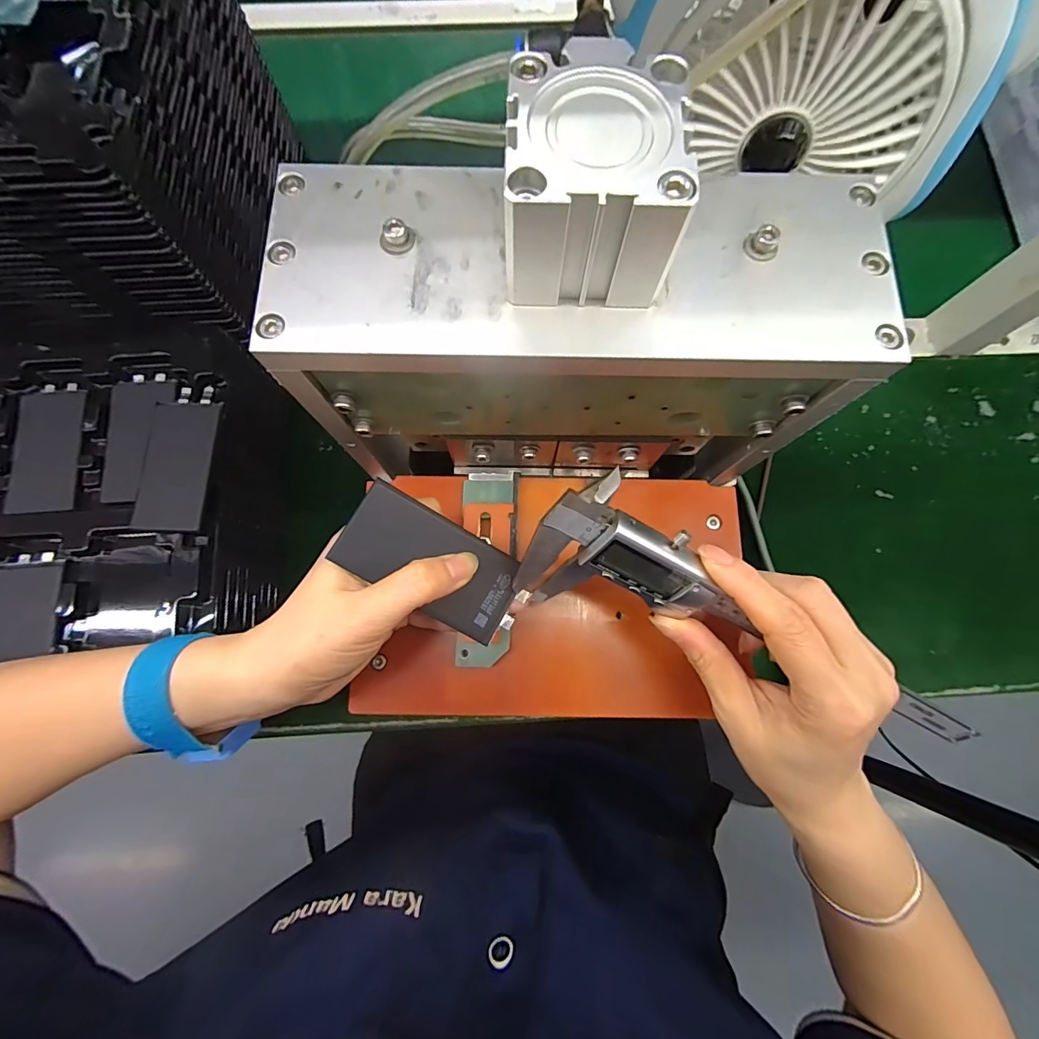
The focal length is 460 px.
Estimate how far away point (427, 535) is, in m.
0.216
